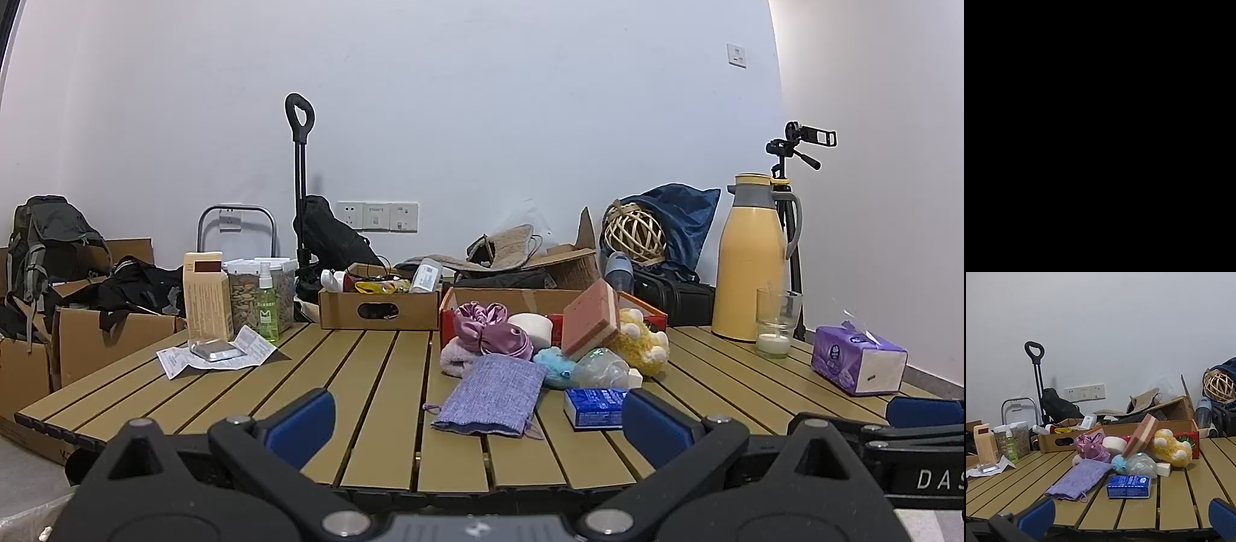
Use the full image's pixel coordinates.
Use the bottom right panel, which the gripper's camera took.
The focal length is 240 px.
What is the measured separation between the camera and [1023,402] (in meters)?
1.540

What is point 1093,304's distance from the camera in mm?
1393

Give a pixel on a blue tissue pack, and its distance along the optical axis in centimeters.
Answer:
(1129, 486), 38.4 centimeters

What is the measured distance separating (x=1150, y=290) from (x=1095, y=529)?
1377 mm

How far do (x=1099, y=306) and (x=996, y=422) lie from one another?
3.488 ft

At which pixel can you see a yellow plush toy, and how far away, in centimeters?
(1169,452), 47.5 centimeters

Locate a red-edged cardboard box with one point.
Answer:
(1183, 428)

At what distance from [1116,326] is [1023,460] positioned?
961 millimetres

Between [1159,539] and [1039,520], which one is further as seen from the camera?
[1159,539]

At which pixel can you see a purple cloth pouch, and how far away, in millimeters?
(1081, 479), 446 millimeters

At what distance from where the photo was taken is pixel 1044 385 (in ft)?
4.932

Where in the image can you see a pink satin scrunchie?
(1091, 447)

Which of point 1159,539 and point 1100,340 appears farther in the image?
point 1100,340

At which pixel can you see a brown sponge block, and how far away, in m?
(1143, 434), 0.469 m

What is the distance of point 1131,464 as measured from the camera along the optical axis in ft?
1.471

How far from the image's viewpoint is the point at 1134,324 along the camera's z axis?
1340 mm

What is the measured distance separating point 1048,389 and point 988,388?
2.112ft

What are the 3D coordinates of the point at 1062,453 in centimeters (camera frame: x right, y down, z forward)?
(-13.6, 15.9, 81.3)

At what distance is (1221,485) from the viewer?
0.374 meters

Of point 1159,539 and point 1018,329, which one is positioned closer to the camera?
point 1159,539

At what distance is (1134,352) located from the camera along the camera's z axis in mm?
1350

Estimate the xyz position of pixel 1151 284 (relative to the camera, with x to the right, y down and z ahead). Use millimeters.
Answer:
(279, -766, 1301)

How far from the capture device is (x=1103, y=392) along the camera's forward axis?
1.412 meters
